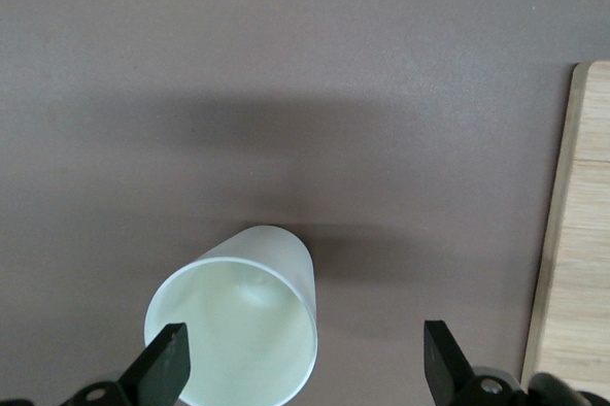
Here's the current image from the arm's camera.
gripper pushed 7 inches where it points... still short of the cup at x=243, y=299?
No.
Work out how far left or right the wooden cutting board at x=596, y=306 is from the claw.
6.4 inches right.
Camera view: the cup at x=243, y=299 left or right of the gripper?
Left.
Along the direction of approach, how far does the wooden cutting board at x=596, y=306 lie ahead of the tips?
Approximately 2.3 inches.
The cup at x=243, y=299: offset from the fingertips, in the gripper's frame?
1.7 inches left / 0.9 inches down / 3.1 inches forward.
